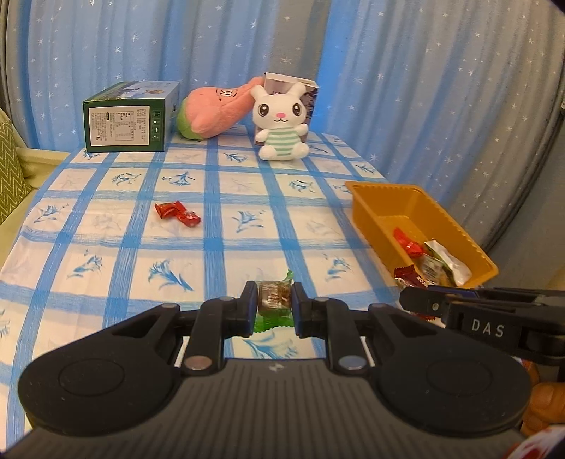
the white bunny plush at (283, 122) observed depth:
0.57m
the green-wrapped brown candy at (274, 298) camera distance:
0.13m
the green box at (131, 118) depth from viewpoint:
0.49m
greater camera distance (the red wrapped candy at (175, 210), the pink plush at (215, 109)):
The pink plush
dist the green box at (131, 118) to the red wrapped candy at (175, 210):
0.28m
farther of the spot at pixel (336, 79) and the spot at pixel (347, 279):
The spot at pixel (336, 79)
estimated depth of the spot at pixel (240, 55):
0.77m
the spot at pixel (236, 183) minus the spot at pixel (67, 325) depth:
0.29m
